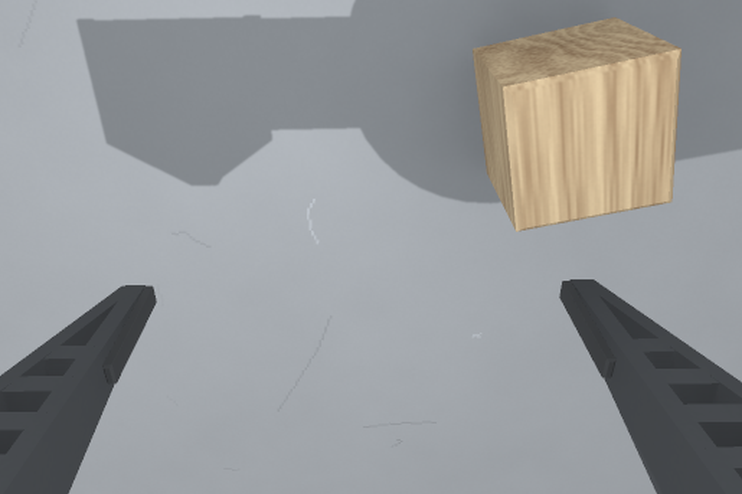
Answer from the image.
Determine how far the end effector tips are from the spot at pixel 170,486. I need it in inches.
5.3 in

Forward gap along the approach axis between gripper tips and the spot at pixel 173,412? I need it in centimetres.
3.9 cm

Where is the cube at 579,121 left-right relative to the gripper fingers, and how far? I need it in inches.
right: 1.6 in

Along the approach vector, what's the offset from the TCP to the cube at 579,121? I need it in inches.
0.3 in

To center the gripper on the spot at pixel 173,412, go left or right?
left

